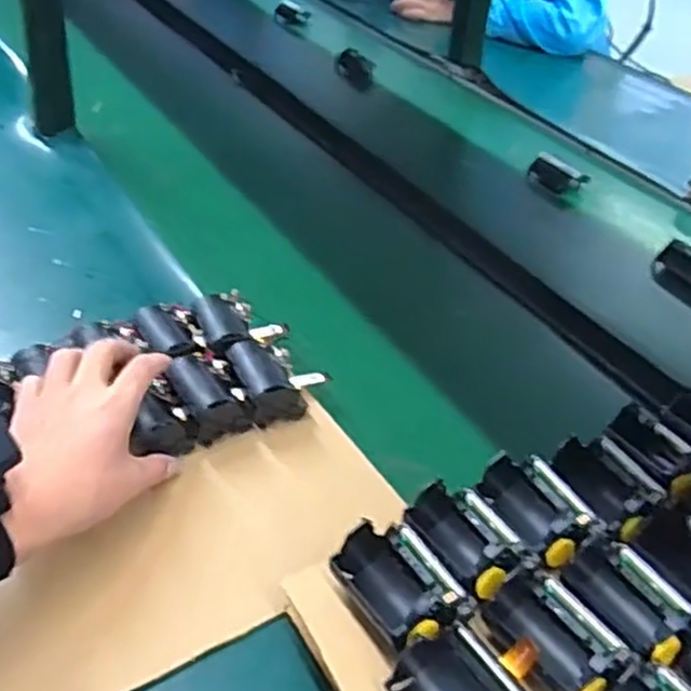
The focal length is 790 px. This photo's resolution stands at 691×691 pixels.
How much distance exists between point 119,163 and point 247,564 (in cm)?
57.8

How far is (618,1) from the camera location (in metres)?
1.625

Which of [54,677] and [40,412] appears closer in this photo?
[54,677]

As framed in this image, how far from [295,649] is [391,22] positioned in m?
1.312

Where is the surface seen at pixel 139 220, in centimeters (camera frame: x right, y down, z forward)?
(-22.0, -13.3, 83.5)

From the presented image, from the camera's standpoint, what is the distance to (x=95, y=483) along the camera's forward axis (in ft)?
1.557

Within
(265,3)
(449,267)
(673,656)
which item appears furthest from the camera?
(265,3)

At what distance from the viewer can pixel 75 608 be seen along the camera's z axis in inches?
19.39

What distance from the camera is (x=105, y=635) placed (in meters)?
0.484

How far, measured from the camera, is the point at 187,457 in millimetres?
588

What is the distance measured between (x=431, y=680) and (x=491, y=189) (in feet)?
3.016

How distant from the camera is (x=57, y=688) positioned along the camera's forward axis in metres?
0.455

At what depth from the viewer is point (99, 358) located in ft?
1.764

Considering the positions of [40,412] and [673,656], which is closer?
[673,656]

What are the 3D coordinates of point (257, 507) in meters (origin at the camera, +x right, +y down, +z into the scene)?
(-0.063, 0.116, 0.561)

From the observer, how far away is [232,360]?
624 millimetres

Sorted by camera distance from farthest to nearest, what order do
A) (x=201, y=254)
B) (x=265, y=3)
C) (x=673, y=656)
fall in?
1. (x=265, y=3)
2. (x=201, y=254)
3. (x=673, y=656)

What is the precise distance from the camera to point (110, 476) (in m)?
0.484

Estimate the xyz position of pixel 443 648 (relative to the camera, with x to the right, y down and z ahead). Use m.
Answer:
(0.051, 0.160, 0.416)

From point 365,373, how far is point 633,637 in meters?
0.327

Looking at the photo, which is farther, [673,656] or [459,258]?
[459,258]

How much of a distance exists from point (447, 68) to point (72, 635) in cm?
110.3

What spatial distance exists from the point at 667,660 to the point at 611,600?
4.2 cm
